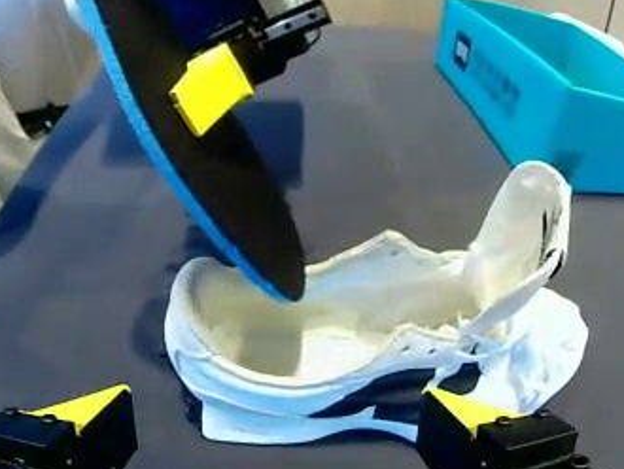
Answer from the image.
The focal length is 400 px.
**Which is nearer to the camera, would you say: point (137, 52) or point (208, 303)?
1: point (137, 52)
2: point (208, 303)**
1

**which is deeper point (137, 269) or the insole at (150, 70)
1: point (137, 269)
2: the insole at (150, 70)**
1

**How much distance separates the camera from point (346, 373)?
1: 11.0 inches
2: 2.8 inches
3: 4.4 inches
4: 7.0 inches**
4

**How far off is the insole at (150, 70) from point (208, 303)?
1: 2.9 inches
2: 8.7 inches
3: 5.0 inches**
3

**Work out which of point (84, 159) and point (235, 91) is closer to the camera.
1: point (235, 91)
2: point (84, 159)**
1

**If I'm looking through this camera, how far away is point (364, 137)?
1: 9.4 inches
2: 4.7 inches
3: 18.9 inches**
3

